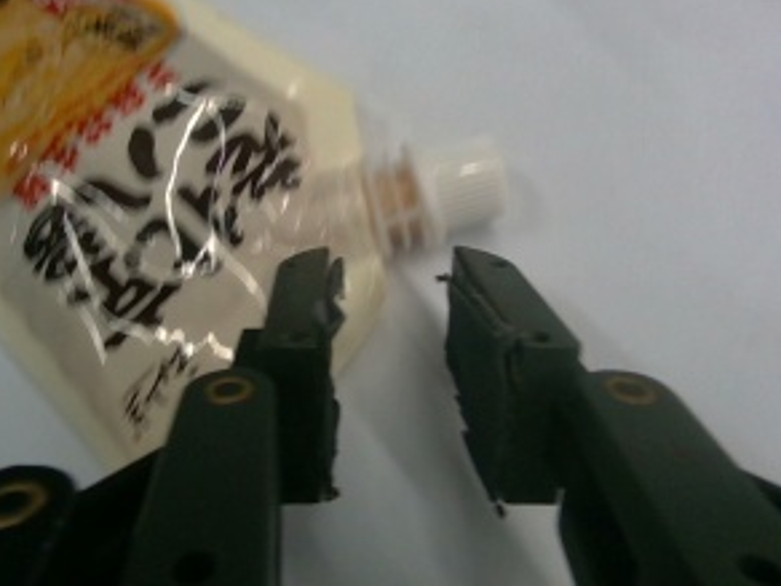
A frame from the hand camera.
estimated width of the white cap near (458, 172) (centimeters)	1.9
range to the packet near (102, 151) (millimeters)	125
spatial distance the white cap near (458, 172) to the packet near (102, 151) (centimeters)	7.8
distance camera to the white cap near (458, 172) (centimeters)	12.9
